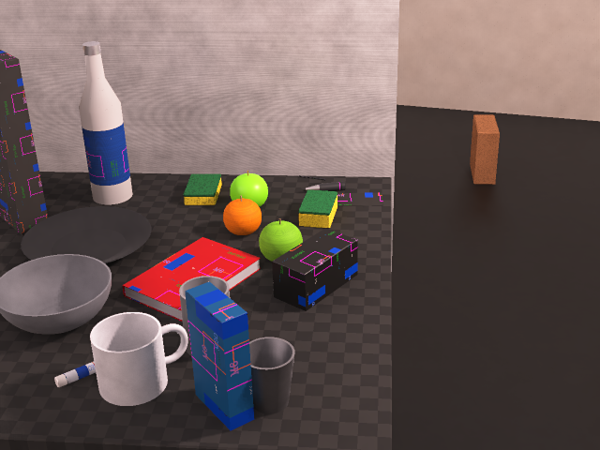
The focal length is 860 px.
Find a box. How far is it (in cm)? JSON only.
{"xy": [220, 354], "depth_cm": 102.0}
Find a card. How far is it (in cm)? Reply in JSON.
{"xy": [360, 200], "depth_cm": 162.1}
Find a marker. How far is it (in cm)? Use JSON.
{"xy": [328, 187], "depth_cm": 164.8}
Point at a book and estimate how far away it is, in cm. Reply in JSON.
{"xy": [186, 266], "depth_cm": 138.2}
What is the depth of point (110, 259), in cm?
143.5
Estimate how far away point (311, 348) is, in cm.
121.5
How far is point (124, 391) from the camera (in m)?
1.10
